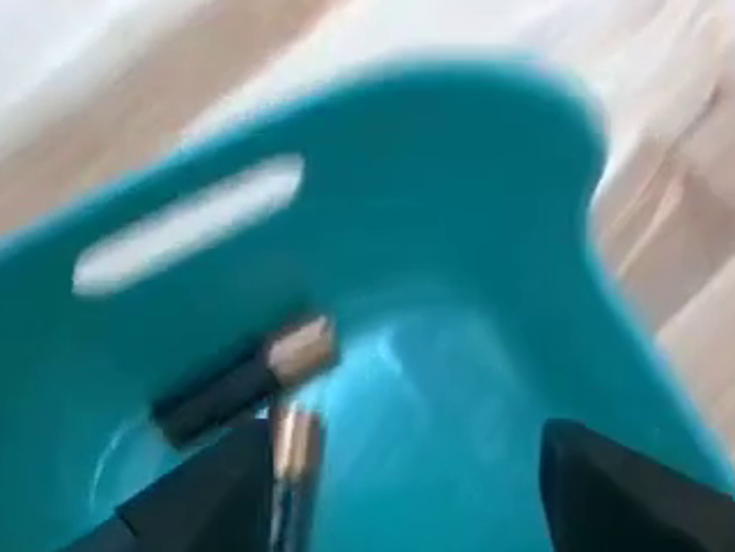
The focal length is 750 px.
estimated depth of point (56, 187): 21 centimeters.
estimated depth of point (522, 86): 13 centimeters.
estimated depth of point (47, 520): 16 centimeters.
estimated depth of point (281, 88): 22 centimeters.
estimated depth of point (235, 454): 9 centimeters.
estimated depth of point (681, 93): 22 centimeters.
